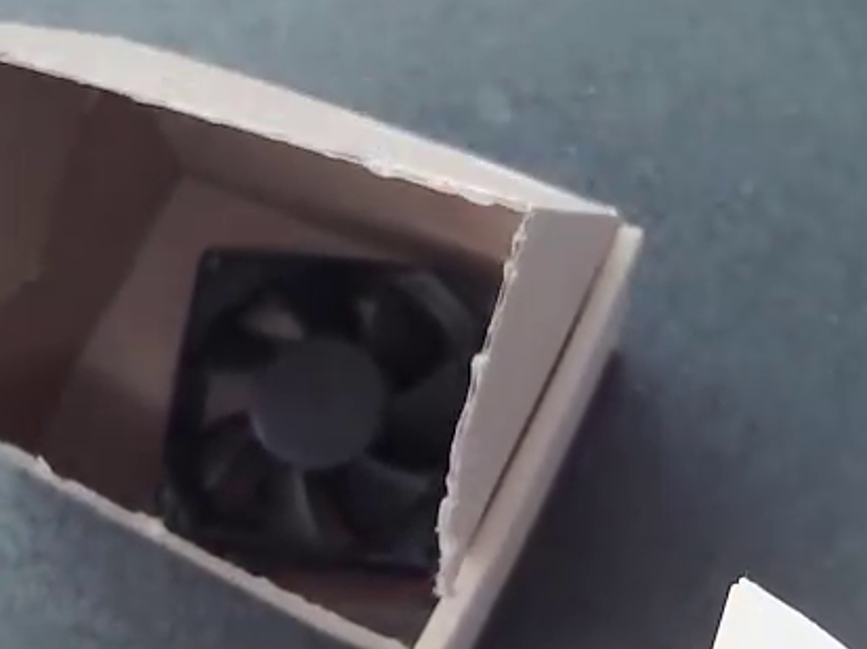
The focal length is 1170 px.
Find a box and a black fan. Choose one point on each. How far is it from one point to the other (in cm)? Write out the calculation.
Box: at (40, 179), depth ≈ 34.2 cm
Black fan: at (320, 389), depth ≈ 33.7 cm
Difference across the image ≈ 10.7 cm
Depth difference = 34.2 - 33.7 = 0.5 cm
Total distance = √(difference across the image² + depth difference²) = √(10.7² + 0.5²) = 10.7 cm
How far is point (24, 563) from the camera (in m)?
0.391
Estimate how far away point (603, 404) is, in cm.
36.6
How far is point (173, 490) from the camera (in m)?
0.347
